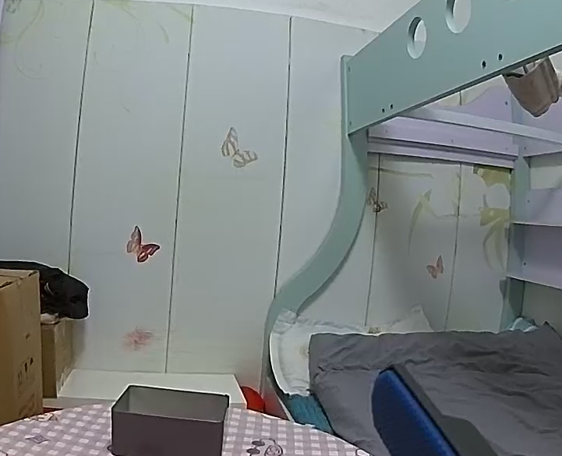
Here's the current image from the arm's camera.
<question>I want to know how far point <218, 170> is from the camera.
a) 0.4 m b) 1.1 m c) 0.6 m d) 1.8 m</question>
<answer>d) 1.8 m</answer>
<question>I want to know how far point <419, 55> is from the camera.
a) 0.5 m b) 0.8 m c) 1.3 m d) 0.3 m</question>
<answer>c) 1.3 m</answer>
<question>I want to know how far point <63, 25> is from the camera.
a) 0.8 m b) 1.6 m</question>
<answer>b) 1.6 m</answer>
<question>I want to know how far point <107, 230> is from the camera.
a) 2.7 m b) 1.7 m</question>
<answer>b) 1.7 m</answer>
<question>I want to know how far point <438, 136> is from the camera.
a) 1.3 m b) 1.9 m</question>
<answer>b) 1.9 m</answer>
<question>I want to know how far point <213, 190> is from the camera.
a) 2.6 m b) 1.8 m</question>
<answer>b) 1.8 m</answer>
<question>Depth reading at point <492, 313>?
a) 2.1 m b) 1.2 m c) 3.4 m d) 5.7 m</question>
<answer>a) 2.1 m</answer>
